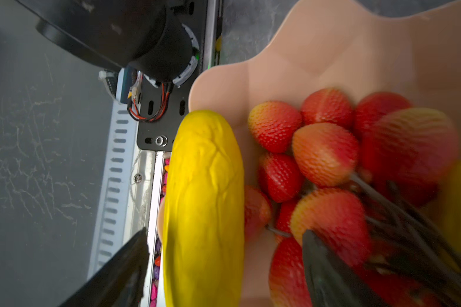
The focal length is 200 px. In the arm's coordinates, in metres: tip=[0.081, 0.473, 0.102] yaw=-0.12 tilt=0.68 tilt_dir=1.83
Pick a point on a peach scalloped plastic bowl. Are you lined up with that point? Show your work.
Peach scalloped plastic bowl: at (432, 55)
Spot straight below the gripper: (228, 234)
Offset right in the picture ≈ 0.127 m
Offset up in the picture ≈ 0.099 m
Picture right, in the arm's axes = (cos(yaw), sin(yaw)) = (cos(-0.12), sin(-0.12)) = (0.993, -0.120)
Picture up, in the arm's axes = (-sin(yaw), cos(yaw)) = (0.120, 0.993)
Move = offset right × picture right + offset up × picture up = 0.127 × (0.993, -0.120) + 0.099 × (0.120, 0.993) = (0.138, 0.083) m
Goal = tip + move = (0.081, 0.473) + (0.138, 0.083) = (0.219, 0.556) m
Distance to move = √(0.138² + 0.083²) = 0.161 m
Lined up (within 0.02 m)? 0.161 ≥ 0.02, so no
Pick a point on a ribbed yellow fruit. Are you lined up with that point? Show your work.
Ribbed yellow fruit: at (204, 202)
Spot straight below the gripper: (228, 234)
Offset right in the picture ≈ -0.010 m
Offset up in the picture ≈ 0.016 m
Picture right, in the arm's axes = (cos(yaw), sin(yaw)) = (cos(-0.12), sin(-0.12)) = (0.993, -0.120)
Picture up, in the arm's axes = (-sin(yaw), cos(yaw)) = (0.120, 0.993)
Move = offset right × picture right + offset up × picture up = -0.010 × (0.993, -0.120) + 0.016 × (0.120, 0.993) = (-0.008, 0.017) m
Goal = tip + move = (0.081, 0.473) + (-0.008, 0.017) = (0.073, 0.490) m
Distance to move = √((-0.008)² + 0.017²) = 0.019 m
Lined up (within 0.02 m)? 0.019 < 0.02, so yes
